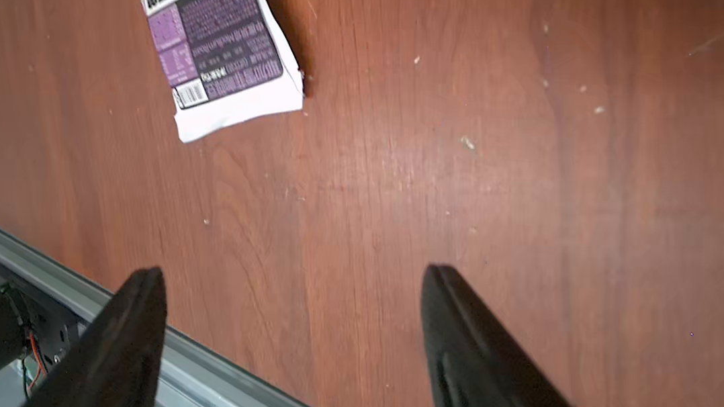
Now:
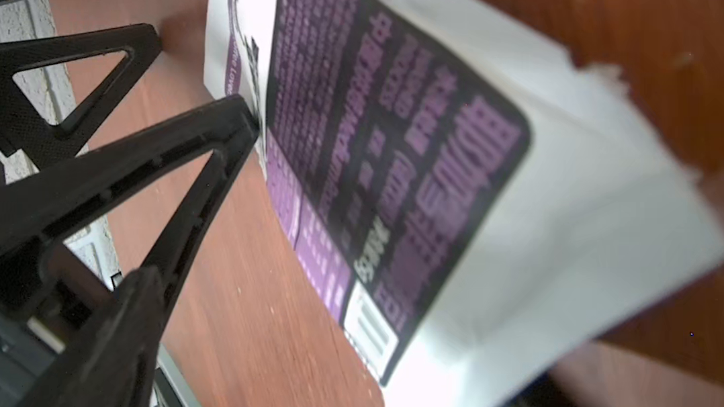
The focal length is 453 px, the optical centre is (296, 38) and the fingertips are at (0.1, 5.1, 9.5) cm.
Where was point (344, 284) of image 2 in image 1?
[190, 76]
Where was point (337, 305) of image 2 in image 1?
[178, 81]
